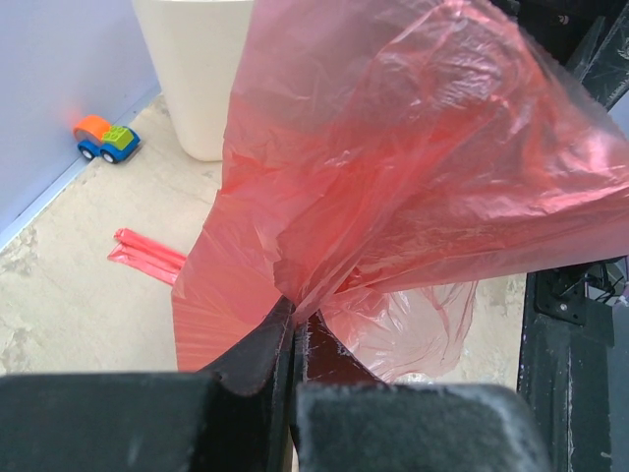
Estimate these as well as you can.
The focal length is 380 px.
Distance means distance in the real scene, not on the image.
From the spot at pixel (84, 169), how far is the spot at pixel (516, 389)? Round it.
Approx. 0.71 m
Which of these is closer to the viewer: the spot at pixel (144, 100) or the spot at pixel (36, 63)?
The spot at pixel (36, 63)
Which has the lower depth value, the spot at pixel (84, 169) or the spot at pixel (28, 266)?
The spot at pixel (28, 266)
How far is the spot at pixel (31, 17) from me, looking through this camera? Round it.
Approx. 0.49 m
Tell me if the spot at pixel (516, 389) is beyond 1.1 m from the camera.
No
